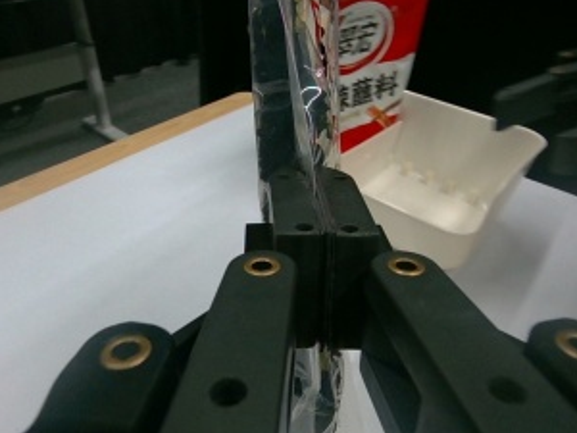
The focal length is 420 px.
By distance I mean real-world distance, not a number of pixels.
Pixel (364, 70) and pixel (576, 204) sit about 29 cm from each other.
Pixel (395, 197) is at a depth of 44 cm.
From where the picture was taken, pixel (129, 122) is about 199 cm away.
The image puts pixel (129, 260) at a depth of 35 cm.
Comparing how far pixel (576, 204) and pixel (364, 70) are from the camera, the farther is pixel (576, 204).
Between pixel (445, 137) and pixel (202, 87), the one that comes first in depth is pixel (445, 137).
